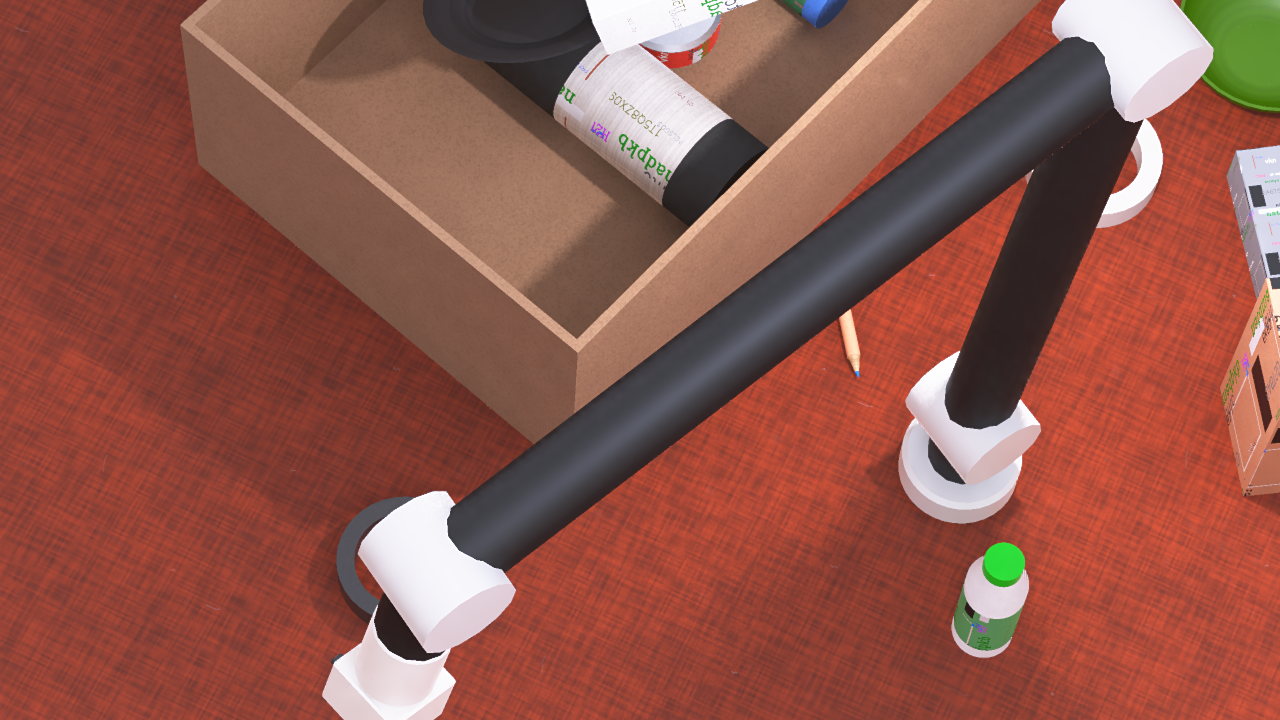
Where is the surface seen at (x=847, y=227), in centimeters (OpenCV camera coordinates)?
(13.1, -8.4, 243.3)

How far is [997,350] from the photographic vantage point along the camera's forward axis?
9.053ft

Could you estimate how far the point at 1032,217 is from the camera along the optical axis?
2.613 metres

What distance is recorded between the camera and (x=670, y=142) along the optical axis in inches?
118.40

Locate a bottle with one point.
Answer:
(991,601)

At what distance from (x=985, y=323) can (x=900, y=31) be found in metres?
0.275

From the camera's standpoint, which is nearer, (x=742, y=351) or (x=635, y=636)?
(x=742, y=351)

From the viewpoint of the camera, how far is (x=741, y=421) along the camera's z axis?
3.003 m

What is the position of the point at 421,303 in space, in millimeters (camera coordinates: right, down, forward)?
(-167, -43, 2941)

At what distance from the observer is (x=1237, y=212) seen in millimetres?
3092

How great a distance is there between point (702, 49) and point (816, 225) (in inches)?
6.87

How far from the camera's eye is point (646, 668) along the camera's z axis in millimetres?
2913

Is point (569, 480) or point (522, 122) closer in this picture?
point (569, 480)

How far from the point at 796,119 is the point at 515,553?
767 millimetres

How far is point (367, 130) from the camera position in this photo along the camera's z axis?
3.096 meters

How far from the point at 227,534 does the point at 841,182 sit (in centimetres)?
55.8

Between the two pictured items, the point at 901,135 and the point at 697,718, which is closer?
the point at 697,718

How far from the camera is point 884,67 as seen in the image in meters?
2.933
